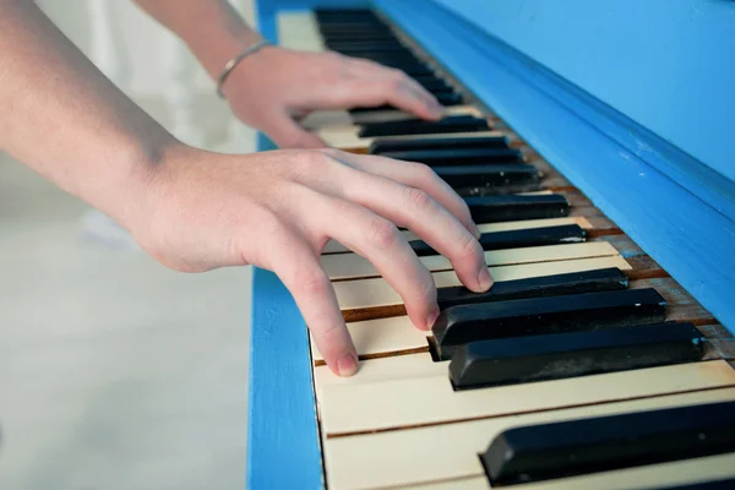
If you measured the white piano key at column 493, row 259 with a tape, what would you get along its longest side (cm)? Tell me briefly.
Answer:
Around 13.0cm, longest side.
If you measured the black piano key at column 572, row 355 with a tape, what would you get along its longest side (cm)? Tell me briefly.
Answer:
Around 9.6cm, longest side.
Which is farther from the spot the photo was taken from, the silver bracelet at column 235, row 63 or the white piano key at column 493, row 259? Tell me briefly.
Answer:
That's the silver bracelet.
